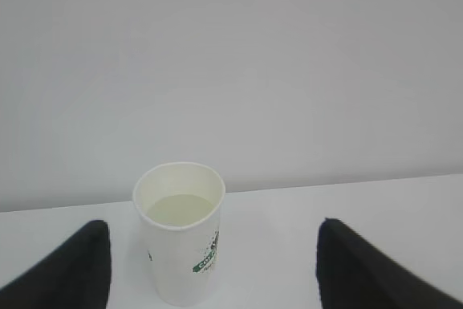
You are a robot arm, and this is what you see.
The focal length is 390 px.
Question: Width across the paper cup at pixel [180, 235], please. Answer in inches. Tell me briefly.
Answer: 2.7 inches or so.

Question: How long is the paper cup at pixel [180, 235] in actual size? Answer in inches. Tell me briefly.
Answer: Probably 5.2 inches.

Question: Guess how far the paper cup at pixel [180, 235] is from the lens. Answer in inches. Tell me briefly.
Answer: Estimated at 12.0 inches.

